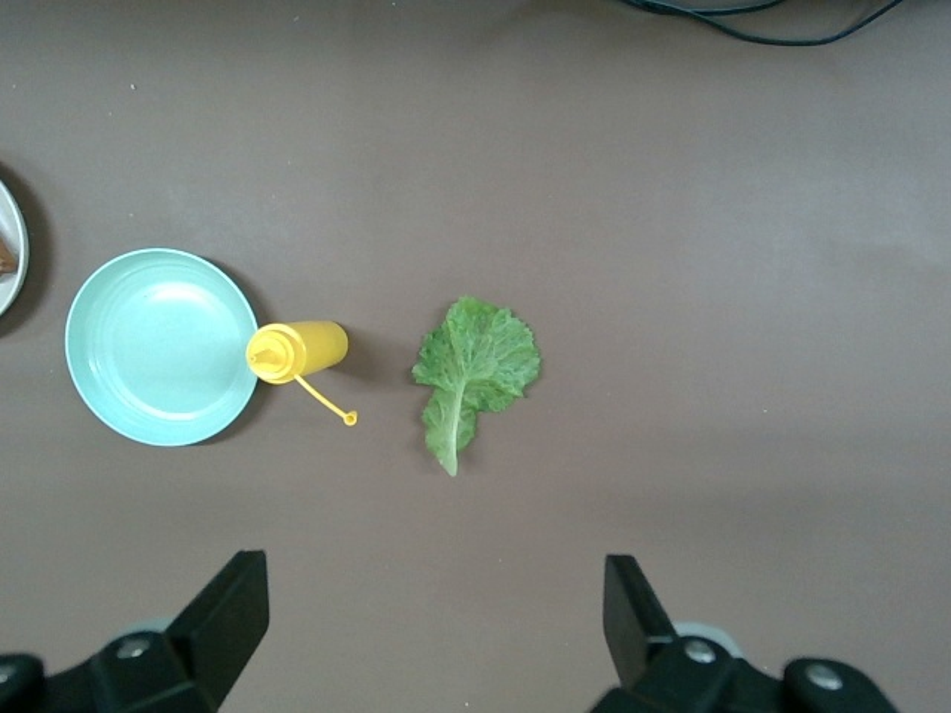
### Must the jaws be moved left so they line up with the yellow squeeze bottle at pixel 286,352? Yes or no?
Yes.

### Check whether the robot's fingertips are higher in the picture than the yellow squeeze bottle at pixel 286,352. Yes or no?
No.

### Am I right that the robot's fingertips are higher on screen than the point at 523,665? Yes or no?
Yes.

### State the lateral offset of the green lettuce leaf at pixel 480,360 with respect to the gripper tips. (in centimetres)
Right: 1.6 centimetres.

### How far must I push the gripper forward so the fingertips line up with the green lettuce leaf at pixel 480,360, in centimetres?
41.2 centimetres.

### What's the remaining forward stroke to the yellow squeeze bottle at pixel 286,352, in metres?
0.283 metres.

